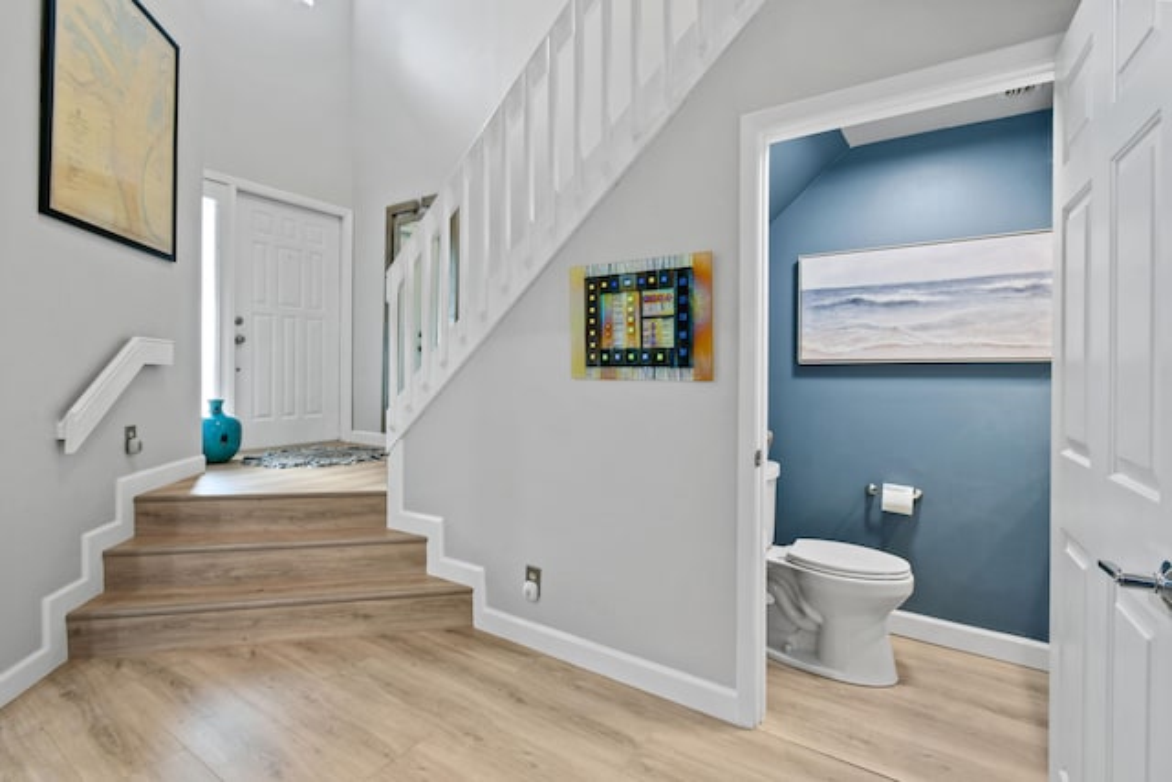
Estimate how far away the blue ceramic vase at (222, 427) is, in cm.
362.3
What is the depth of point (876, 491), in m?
2.791
